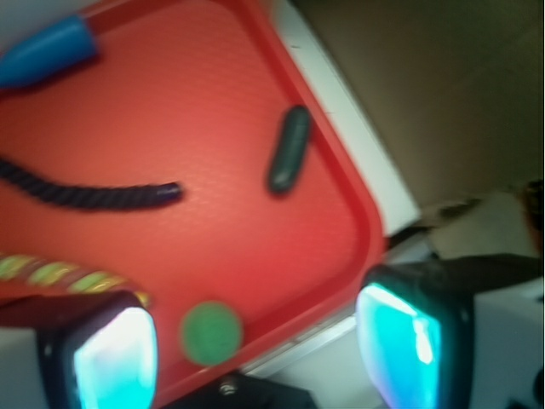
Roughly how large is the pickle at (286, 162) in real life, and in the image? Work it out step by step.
Real span ~ 6.9 cm
Edge pixels: (277, 194), (304, 106)
Apparent span = sqrt((304 - 277)**2 + (194 - 106)**2) = 92 px
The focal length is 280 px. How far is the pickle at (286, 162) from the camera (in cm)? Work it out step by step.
Depth = focal length * real span / apparent span = 280 * 6.9 / 92 = 21.0 cm
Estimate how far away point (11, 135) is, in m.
0.20
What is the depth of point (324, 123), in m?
0.22
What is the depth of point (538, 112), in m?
0.13
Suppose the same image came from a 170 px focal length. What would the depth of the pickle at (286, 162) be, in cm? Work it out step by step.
Depth = focal length * real span / apparent span = 170 * 6.9 / 92 = 12.8 cm
